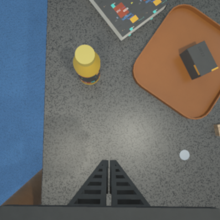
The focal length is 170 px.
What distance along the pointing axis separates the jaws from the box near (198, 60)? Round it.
Roughly 24 centimetres
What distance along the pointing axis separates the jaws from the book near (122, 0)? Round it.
Roughly 31 centimetres
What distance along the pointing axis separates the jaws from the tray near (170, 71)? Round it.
Roughly 26 centimetres
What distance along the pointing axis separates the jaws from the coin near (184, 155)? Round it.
Roughly 18 centimetres
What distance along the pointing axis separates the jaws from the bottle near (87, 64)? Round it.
Roughly 14 centimetres
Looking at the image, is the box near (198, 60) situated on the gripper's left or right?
Right
